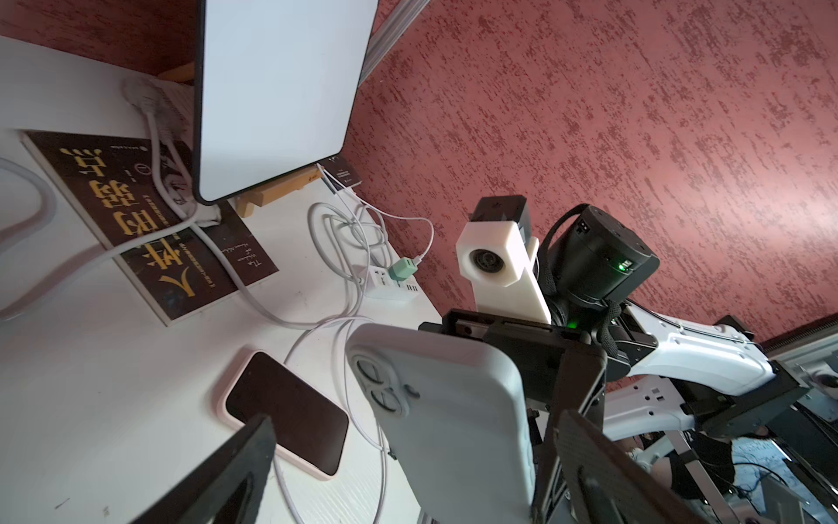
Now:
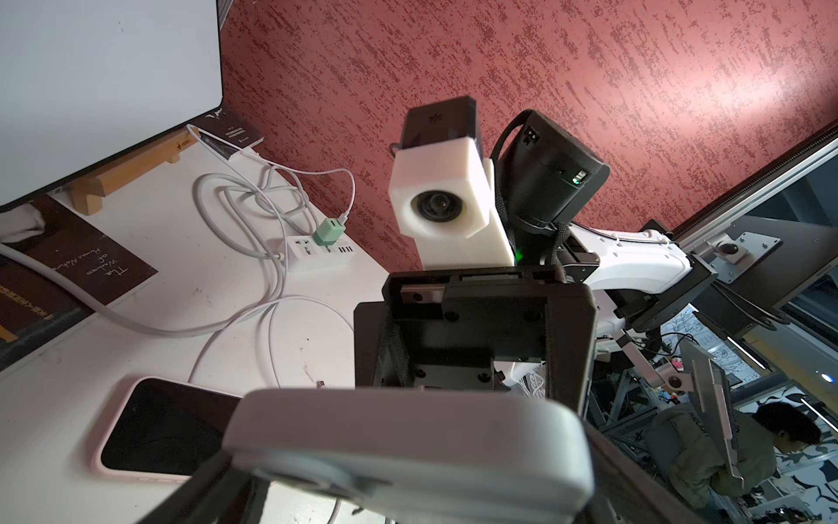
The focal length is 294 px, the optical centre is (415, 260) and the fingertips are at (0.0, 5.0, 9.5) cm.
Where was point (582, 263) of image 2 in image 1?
[637, 343]
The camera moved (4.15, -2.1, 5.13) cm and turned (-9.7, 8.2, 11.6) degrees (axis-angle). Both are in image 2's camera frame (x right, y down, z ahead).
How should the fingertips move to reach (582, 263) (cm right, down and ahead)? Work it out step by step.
Same point in image 1: (637, 343)
Lens distortion: small, but non-square pixels can throw off triangulation
Depth: about 26.5 cm
Right of the camera = (x - centre x) * depth / focal length = (582 - 415) * 26.5 / 294 = 15.1 cm
Down from the camera = (y - centre y) * depth / focal length = (263 - 260) * 26.5 / 294 = 0.3 cm
Offset = (right, down, depth) - fingertips = (15.1, 0.3, 26.5) - (0.0, 5.0, 9.5) = (15.1, -4.7, 17.0) cm
Would closing now pinch that exact spot? no
